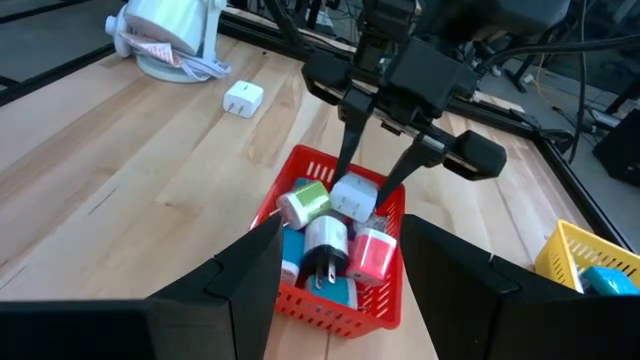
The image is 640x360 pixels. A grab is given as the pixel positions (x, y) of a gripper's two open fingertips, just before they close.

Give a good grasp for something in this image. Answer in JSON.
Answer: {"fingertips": [[213, 107], [270, 101]]}

